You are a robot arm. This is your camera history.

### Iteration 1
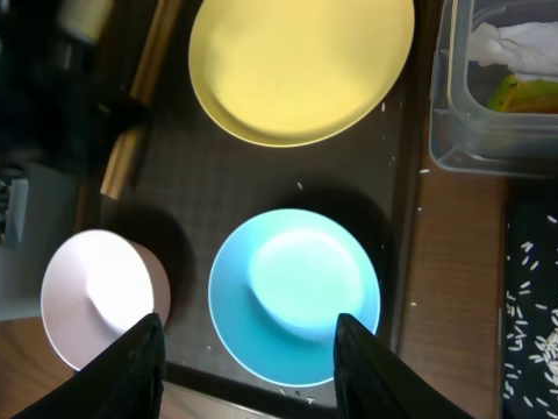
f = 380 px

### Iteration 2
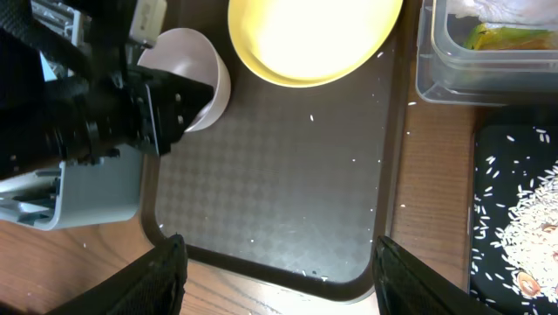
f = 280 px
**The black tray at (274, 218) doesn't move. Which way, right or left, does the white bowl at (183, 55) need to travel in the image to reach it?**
right

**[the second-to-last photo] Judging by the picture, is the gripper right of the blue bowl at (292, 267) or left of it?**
left

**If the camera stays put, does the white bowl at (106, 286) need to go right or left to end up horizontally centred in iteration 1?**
right

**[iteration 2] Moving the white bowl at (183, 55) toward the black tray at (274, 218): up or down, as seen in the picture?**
down

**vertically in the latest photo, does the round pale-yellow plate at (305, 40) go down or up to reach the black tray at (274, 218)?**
down

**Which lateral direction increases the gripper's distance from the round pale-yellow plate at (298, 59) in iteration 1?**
left

